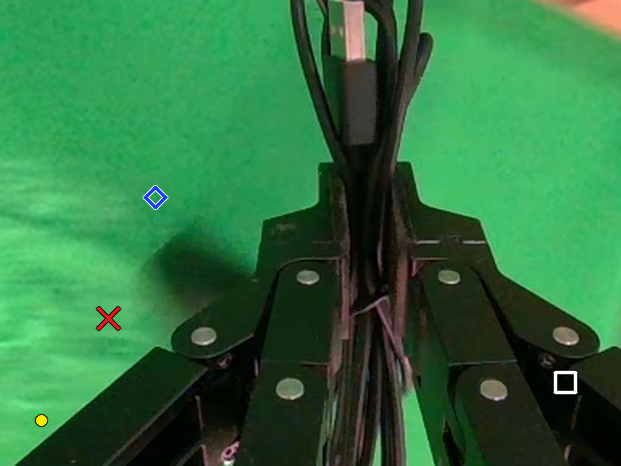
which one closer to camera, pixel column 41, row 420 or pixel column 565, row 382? Pixel column 565, row 382, it seems.
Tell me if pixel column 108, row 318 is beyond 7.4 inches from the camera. Yes
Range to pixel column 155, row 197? Estimated at 13.1 inches.
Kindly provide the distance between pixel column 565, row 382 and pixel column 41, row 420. That's roughly 11.4 inches.
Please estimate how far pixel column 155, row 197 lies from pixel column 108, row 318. Somewhere around 2.4 inches.
